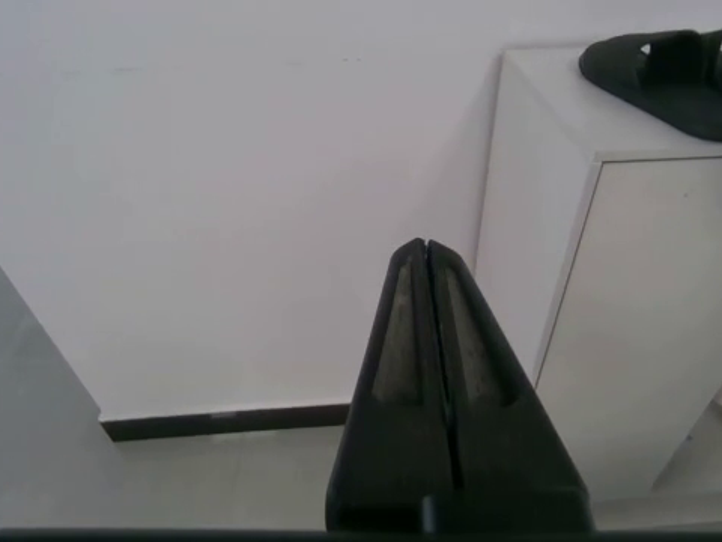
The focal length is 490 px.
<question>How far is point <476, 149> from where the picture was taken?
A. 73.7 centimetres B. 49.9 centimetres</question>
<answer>A</answer>
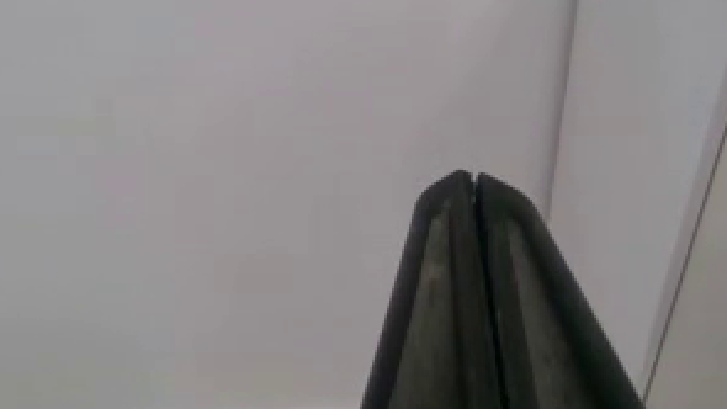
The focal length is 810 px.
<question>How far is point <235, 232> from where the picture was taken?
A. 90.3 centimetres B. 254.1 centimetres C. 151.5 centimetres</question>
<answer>A</answer>
